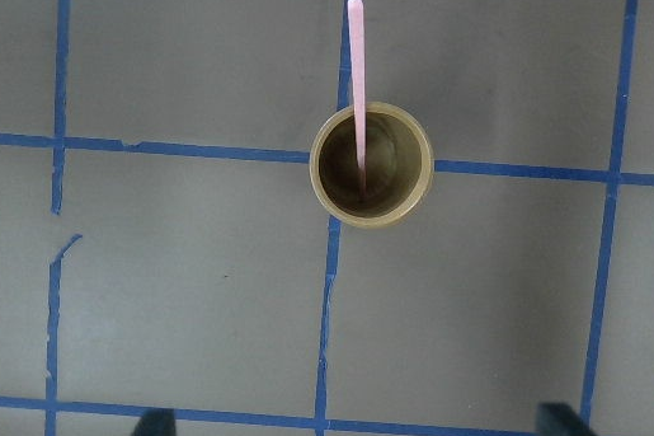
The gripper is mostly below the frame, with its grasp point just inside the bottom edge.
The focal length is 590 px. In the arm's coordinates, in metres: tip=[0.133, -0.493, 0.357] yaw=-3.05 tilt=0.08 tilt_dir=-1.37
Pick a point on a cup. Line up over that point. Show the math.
Cup: at (412, 181)
Spot straight below the gripper: (328, 259)
Offset right in the picture ≈ 0.058 m
Offset up in the picture ≈ 0.066 m
Picture right, in the arm's axes = (cos(yaw), sin(yaw)) = (cos(-3.05), sin(-3.05)) = (-0.996, -0.091)
Picture up, in the arm's axes = (-sin(yaw), cos(yaw)) = (0.091, -0.996)
Move = offset right · picture right + offset up · picture up = 0.058 · (-0.996, -0.091) + 0.066 · (0.091, -0.996) = (-0.052, -0.071) m
Target = tip + move = (0.133, -0.493) + (-0.052, -0.071) = (0.081, -0.564) m
Length of the move = √((-0.052)² + (-0.071)²) = 0.088 m
Already lined up (within 0.02 m)? 0.088 ≥ 0.02, so no
